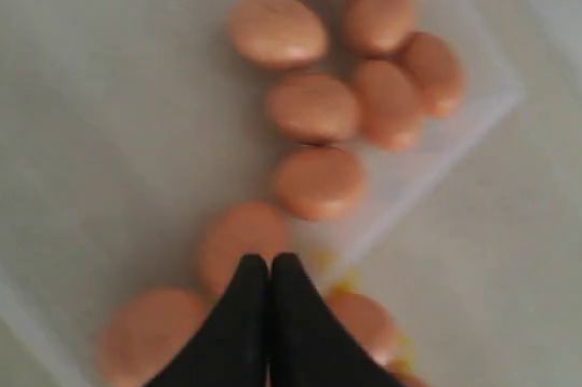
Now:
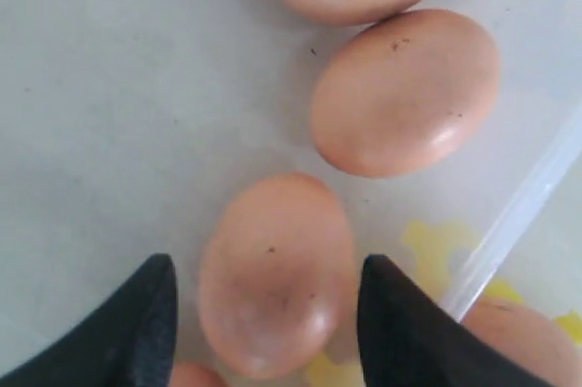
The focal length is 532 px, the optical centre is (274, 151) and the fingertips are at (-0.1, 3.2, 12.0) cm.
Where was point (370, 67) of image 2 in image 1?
[307, 161]
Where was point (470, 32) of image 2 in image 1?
[353, 161]
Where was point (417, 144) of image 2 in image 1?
[322, 203]
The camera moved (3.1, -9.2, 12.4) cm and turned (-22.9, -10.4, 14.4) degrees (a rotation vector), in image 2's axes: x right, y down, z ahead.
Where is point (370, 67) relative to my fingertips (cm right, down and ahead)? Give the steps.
Match in image 1: (307, 161)
Lens distortion: small
With the camera's turn undone = (307, 161) rotated by (22.9, 10.4, -14.4) degrees = (386, -86)
Disparity in y = -86 - 67 = -153 px
Pixels from centre = -86 - 151 = -237 px
Depth = (focal length × move down - pixels from centre × move ahead) / disparity = (532 × (-9.2) - (-237) × 12.4) / (-153) = (-4894.4 - (-2938.8)) / (-153) = -1955.6 / (-153) = 12.8 cm
Right of the camera = (x - centre x) × depth / focal length = (370 - 274) × 12.8 / 532 = 2.3 cm
Down from the camera = (y - centre y) × depth / focal length = (67 - 151) × 12.8 / 532 = -2.0 cm
Offset = (right, down, depth) - fingertips = (2.3, -2.0, 12.8) - (-0.1, 3.2, 12.0) = (2.4, -5.2, 0.8) cm
Would closing now pinch that exact spot? no
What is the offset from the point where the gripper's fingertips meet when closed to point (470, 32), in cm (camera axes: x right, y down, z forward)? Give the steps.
Match in image 1: (353, 161)
Lens distortion: small
With the camera's turn undone = (353, 161) rotated by (22.9, 10.4, -14.4) degrees = (438, -102)
Disparity in y = -102 - 32 = -134 px
Pixels from centre = -102 - 151 = -253 px
Depth = (focal length × move down - pixels from centre × move ahead) / disparity = (532 × (-9.2) - (-253) × 12.4) / (-134) = (-4894.4 - (-3137.2)) / (-134) = -1757.2 / (-134) = 13.1 cm
Right of the camera = (x - centre x) × depth / focal length = (470 - 274) × 13.1 / 532 = 4.8 cm
Down from the camera = (y - centre y) × depth / focal length = (32 - 151) × 13.1 / 532 = -2.9 cm
Offset = (right, down, depth) - fingertips = (4.8, -2.9, 13.1) - (-0.1, 3.2, 12.0) = (4.9, -6.1, 1.1) cm
Would closing now pinch that exact spot? no
